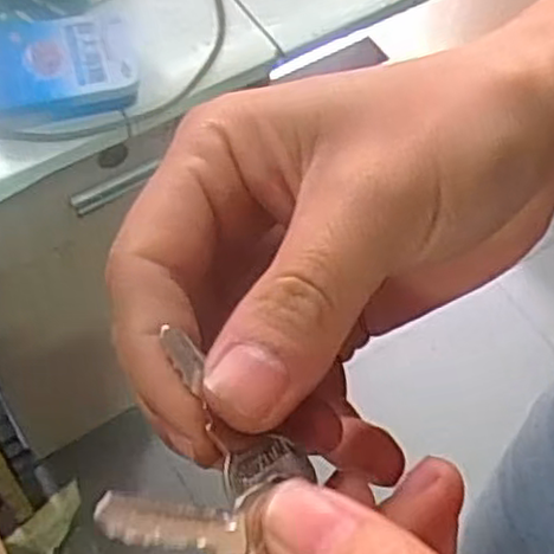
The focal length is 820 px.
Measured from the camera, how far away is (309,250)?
0.150m

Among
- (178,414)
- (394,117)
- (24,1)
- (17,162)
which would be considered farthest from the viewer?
(24,1)

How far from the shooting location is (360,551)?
0.408ft

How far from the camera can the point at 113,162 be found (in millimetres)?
570

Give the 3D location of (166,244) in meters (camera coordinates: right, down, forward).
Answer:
(-0.022, -0.006, 0.158)

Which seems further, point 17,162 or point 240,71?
point 240,71

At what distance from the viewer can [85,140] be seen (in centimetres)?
50.3

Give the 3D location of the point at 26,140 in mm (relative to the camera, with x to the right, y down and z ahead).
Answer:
(-156, -85, 499)

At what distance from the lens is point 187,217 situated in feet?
0.528

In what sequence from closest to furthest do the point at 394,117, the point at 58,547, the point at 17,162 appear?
1. the point at 394,117
2. the point at 17,162
3. the point at 58,547

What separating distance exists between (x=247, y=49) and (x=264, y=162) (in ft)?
1.346

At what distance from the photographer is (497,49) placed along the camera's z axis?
18.2 cm

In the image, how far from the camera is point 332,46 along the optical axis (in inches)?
21.61

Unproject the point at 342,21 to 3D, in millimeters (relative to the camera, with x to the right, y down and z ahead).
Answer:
(46, -180, 580)

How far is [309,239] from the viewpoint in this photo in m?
0.153

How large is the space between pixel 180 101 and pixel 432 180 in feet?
1.294

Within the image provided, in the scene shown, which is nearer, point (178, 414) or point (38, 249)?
point (178, 414)

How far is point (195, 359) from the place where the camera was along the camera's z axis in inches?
5.77

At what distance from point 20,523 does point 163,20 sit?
691mm

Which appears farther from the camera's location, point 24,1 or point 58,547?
point 58,547
